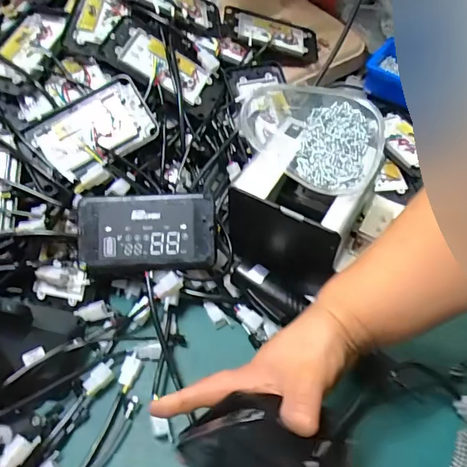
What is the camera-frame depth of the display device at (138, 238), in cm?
49.4
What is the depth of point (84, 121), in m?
0.52
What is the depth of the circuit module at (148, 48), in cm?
57.6
